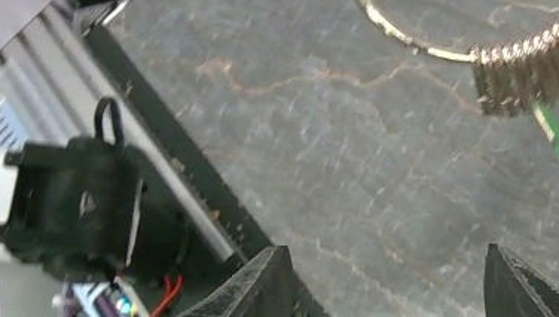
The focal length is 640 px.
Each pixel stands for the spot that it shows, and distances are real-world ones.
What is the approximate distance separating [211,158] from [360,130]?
132 mm

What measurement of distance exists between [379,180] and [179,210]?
16.7 centimetres

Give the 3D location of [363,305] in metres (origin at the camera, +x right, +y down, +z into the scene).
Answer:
(0.061, 0.105, 0.452)

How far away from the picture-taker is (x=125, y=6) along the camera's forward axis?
0.665 meters

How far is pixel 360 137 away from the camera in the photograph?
0.499 metres

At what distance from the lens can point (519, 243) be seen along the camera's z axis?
0.415 metres

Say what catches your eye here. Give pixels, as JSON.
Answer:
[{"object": "thin round silver wire keyring", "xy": [378, 21]}]

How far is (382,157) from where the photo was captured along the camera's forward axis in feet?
1.590

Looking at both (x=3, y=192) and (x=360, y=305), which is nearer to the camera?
(x=3, y=192)

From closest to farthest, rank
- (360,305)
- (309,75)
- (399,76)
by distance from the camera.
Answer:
1. (360,305)
2. (399,76)
3. (309,75)

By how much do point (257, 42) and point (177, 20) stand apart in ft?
0.313

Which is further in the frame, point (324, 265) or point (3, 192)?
point (324, 265)

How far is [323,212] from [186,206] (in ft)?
0.401

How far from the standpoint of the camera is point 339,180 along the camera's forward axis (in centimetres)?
49.4

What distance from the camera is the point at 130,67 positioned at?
25.10 inches

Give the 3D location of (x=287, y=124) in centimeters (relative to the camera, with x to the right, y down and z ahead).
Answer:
(0.9, -2.8, 53.4)

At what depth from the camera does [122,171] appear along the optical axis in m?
0.442

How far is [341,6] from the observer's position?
55.2cm
